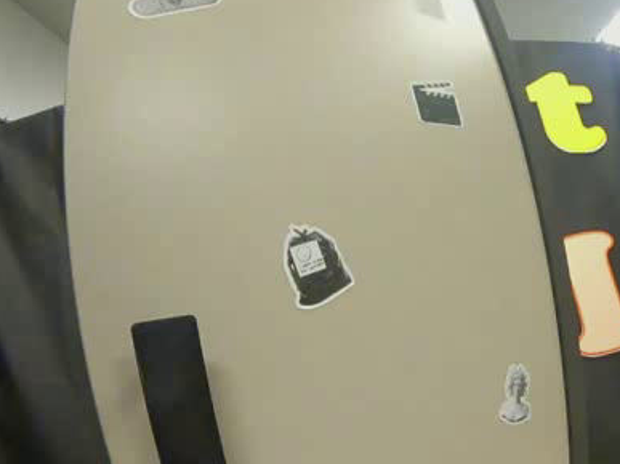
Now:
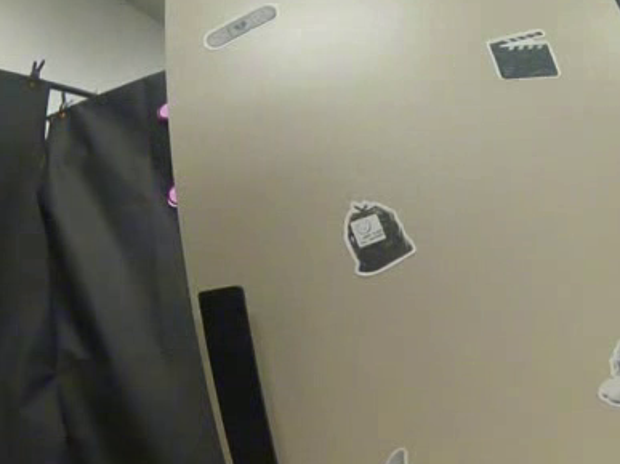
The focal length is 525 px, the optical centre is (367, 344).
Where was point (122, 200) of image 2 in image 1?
[28, 231]
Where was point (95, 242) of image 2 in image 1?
[0, 272]
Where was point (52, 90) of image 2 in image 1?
out of view
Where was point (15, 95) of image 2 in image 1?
out of view
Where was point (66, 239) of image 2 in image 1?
out of view
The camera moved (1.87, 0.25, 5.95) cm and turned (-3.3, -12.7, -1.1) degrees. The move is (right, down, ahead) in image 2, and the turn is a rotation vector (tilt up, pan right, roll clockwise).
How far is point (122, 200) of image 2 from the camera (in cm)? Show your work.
In image 1: (28, 231)
Lens distortion: too large to triangulate
Estimated depth ≈ 102.6 cm
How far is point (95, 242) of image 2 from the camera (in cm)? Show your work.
In image 1: (0, 272)
Lens distortion: too large to triangulate
Estimated depth ≈ 100.2 cm
